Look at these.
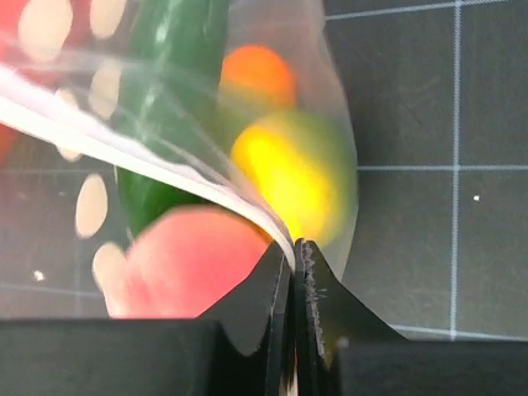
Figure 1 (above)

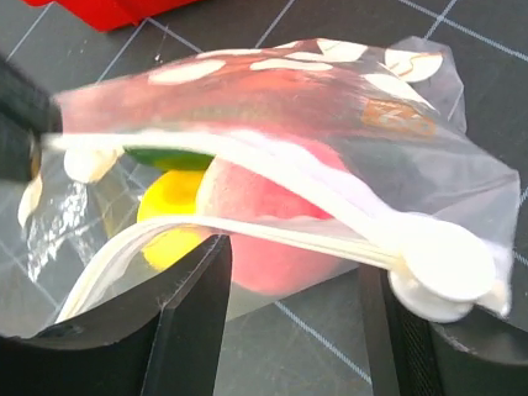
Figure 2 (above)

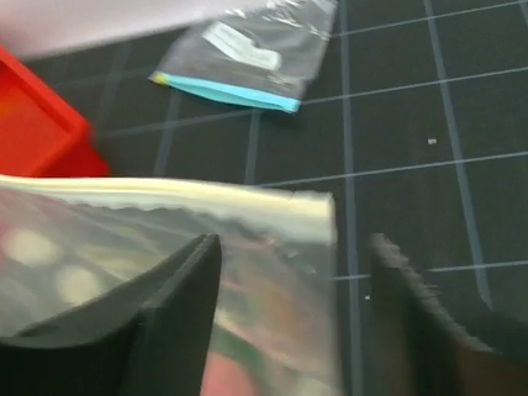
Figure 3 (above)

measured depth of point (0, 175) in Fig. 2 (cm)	9
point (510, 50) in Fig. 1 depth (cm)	29
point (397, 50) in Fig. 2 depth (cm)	32
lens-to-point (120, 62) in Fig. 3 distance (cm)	69
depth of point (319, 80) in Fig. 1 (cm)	34
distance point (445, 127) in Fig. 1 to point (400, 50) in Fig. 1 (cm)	6
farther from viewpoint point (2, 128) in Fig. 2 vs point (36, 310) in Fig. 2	point (36, 310) in Fig. 2
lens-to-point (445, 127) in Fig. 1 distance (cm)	31
